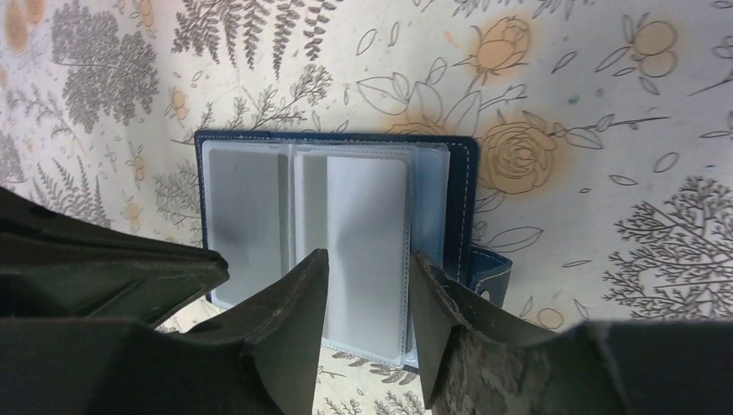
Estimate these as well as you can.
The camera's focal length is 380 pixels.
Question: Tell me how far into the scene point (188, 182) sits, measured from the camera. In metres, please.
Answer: 0.228 metres

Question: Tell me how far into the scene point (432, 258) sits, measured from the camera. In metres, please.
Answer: 0.151 metres

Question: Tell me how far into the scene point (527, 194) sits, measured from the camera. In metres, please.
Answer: 0.136 metres

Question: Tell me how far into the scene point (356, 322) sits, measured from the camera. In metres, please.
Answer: 0.173 metres

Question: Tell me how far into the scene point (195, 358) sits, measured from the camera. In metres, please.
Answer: 0.044 metres

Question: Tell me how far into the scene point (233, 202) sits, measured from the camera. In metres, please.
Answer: 0.200 metres

